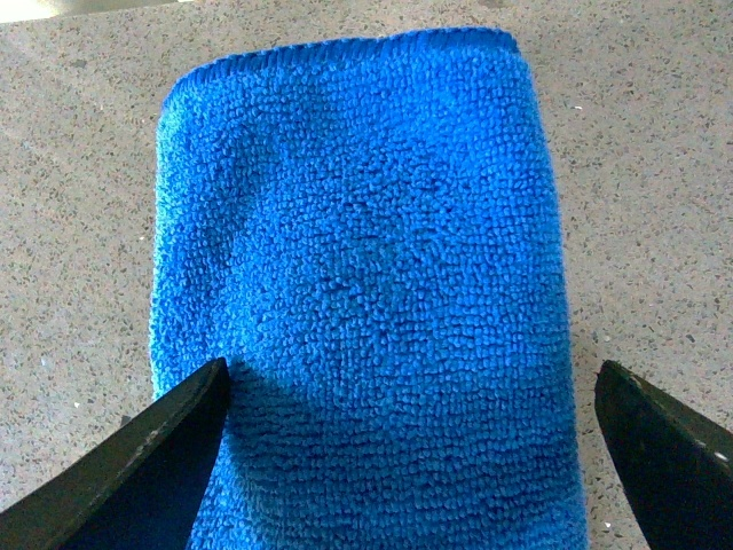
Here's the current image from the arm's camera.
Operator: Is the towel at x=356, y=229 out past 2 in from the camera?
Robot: yes
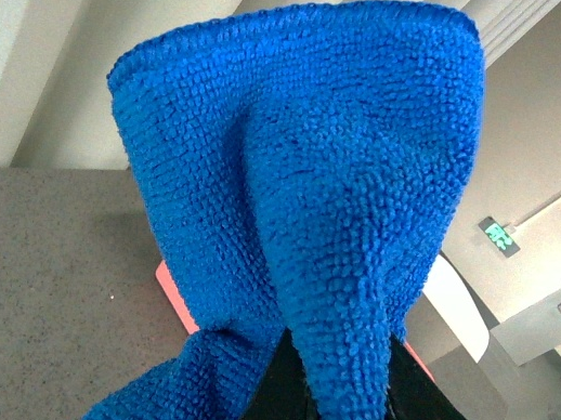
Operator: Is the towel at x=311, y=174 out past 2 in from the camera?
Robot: yes
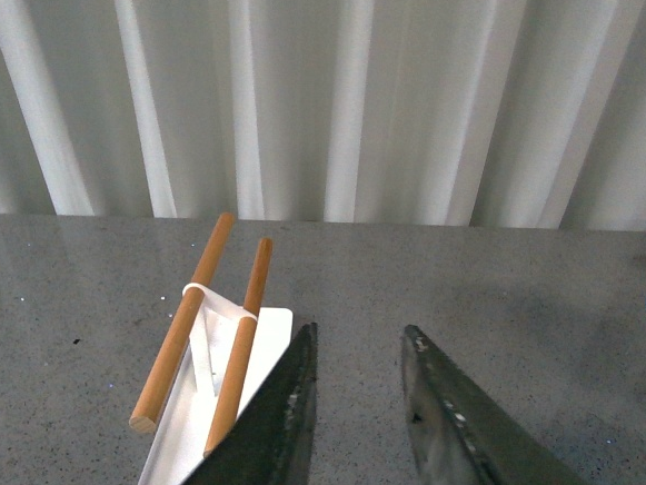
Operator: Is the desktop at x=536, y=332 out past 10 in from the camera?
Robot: yes
